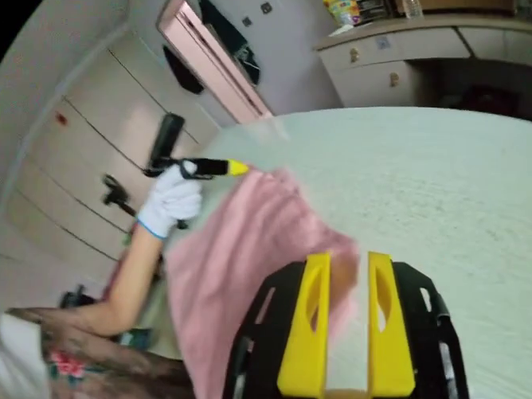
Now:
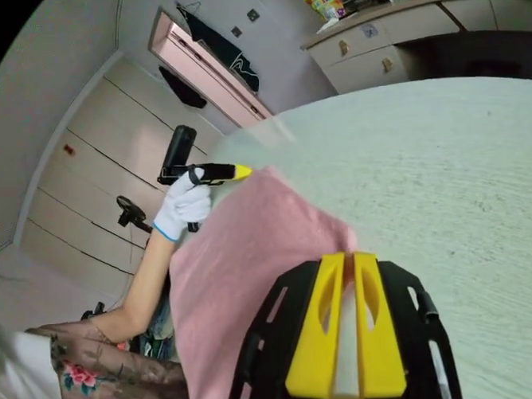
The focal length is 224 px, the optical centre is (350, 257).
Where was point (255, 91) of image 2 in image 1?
[255, 84]
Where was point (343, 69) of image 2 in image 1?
[350, 76]
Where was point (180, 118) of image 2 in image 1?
[175, 101]
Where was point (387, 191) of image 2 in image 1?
[410, 211]
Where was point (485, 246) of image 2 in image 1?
[496, 270]
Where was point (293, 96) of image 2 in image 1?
[294, 95]
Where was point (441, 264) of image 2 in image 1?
[459, 283]
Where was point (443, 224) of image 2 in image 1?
[461, 248]
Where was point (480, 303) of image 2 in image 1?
[491, 318]
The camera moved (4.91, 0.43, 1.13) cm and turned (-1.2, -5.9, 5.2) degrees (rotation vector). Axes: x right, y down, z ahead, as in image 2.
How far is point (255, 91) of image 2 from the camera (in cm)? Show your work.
Same point in image 1: (255, 84)
Lens distortion: too large to triangulate
Depth by eye ≈ 187.7 cm
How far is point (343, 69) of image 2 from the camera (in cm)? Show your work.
Same point in image 1: (350, 76)
Lens distortion: too large to triangulate
Depth by eye ≈ 95.5 cm
